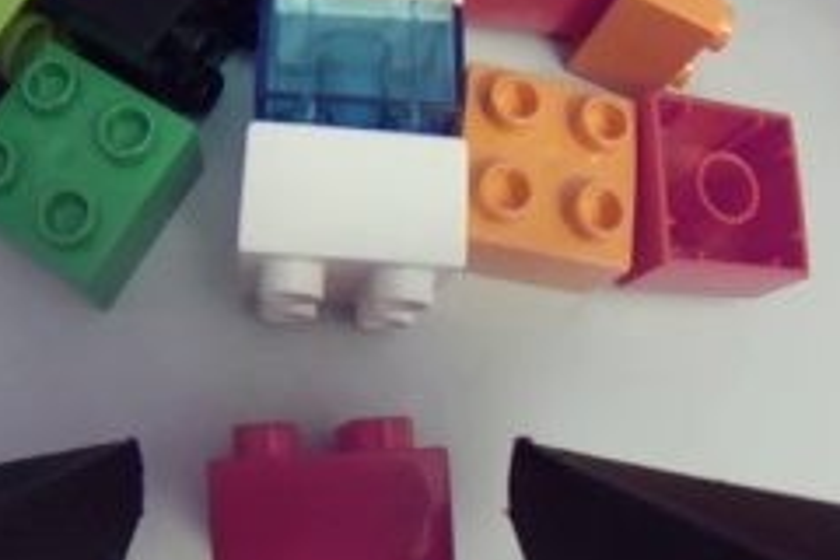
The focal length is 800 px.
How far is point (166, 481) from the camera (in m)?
0.128
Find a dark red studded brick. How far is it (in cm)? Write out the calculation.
Pixel: (337, 523)
Opposite edges: (207, 515), (448, 501)
Apparent size = √((448 - 207)² + (515 - 501)²) = 241 px
Actual size ≈ 3.1 cm
Distance = focal length · actual size / apparent size = 800 · 3.1 / 241 = 10.3 cm
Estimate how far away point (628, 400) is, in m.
0.138
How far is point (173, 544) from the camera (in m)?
0.125
